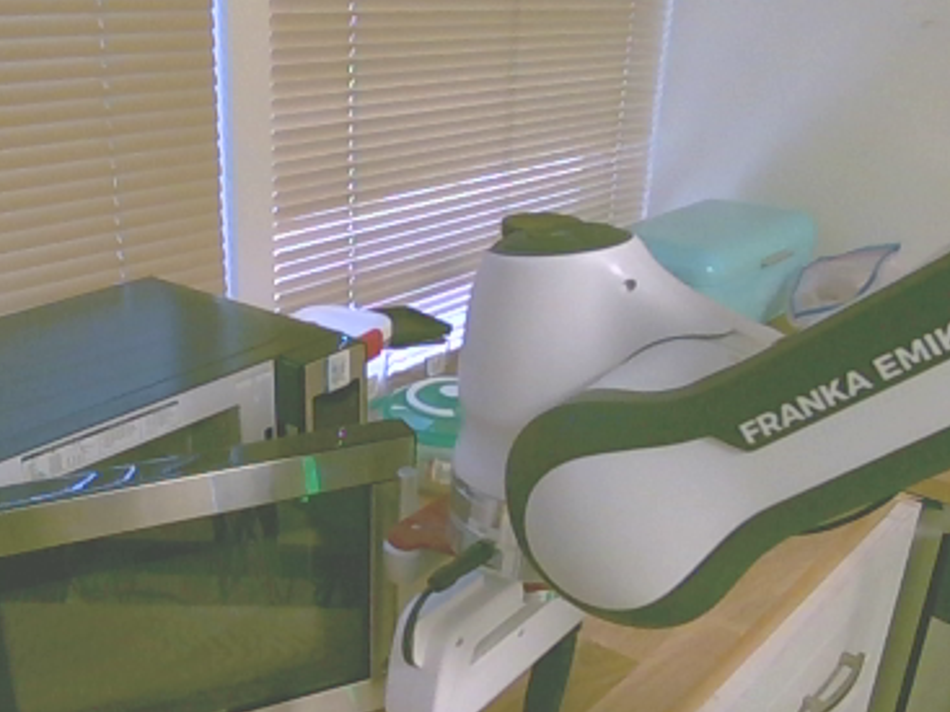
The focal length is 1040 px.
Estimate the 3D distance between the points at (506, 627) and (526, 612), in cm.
2.0
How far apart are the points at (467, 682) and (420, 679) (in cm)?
2.9
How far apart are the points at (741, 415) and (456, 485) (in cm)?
20.6
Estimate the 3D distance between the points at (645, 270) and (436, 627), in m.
0.199
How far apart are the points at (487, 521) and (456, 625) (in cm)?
5.6
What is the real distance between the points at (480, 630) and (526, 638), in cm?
5.8
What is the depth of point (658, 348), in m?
0.474
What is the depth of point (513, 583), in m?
0.547
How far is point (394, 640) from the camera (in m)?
0.533
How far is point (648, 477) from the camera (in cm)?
38.0
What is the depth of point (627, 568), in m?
0.391
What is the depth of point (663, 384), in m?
0.411
